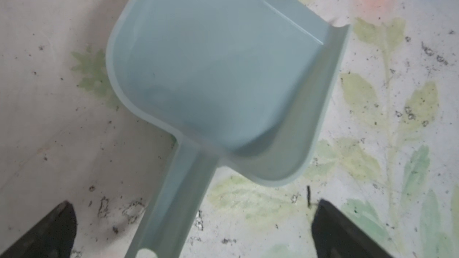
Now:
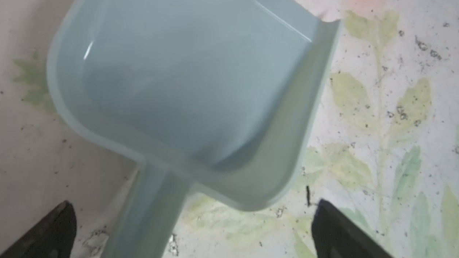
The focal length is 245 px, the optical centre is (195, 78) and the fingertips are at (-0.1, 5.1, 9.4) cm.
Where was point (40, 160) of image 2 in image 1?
[90, 137]
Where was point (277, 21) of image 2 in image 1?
[292, 26]
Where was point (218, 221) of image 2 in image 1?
[239, 202]
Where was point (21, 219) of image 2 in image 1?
[73, 187]
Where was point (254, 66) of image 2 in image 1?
[272, 64]
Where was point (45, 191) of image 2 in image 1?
[93, 164]
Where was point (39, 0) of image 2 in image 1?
[93, 4]
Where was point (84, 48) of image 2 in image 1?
[130, 43]
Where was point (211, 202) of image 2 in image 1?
[232, 184]
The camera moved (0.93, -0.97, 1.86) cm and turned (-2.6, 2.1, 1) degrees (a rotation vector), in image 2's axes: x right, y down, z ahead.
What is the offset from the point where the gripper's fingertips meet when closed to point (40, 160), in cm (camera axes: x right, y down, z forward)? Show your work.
Match in image 1: (90, 137)
Lens distortion: small
Without the rotation = (90, 137) rotated by (2.6, -2.1, -1) degrees = (81, 128)
Disparity in x = 81 − 40 = 41 px
Pixels from centre = 81 − 195 = -114 px
Depth = (focal length × move right − pixels from centre × move ahead) ÷ disparity = (245 × 0.93 − (-114) × 1.86) ÷ 41 = (227.85 − (-212.04)) ÷ 41 = 439.89 ÷ 41 = 10.7 cm
Right of the camera ≈ -6.8 cm
Down from the camera ≈ 3.3 cm
From the fingertips = (right, down, depth) − fingertips = (-6.8, 3.3, 10.7) − (-0.1, 5.1, 9.4) = (-6.7, -1.8, 1.3) cm
If I closed now, would that point be between the fingertips? no
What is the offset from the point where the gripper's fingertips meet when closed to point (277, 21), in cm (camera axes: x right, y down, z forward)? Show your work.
Match in image 1: (292, 26)
Lens distortion: small
Without the rotation = (292, 26) rotated by (2.6, -2.1, -1) degrees = (282, 13)
Disparity in y = 13 − 21 = -8 px, too small to triangulate
Depth ≈ 14.5 cm
Right of the camera ≈ 4.9 cm
Down from the camera ≈ -3.2 cm
From the fingertips = (right, down, depth) − fingertips = (4.9, -3.2, 14.5) − (-0.1, 5.1, 9.4) = (5.0, -8.3, 5.1) cm
If I closed now, would that point be between the fingertips? no
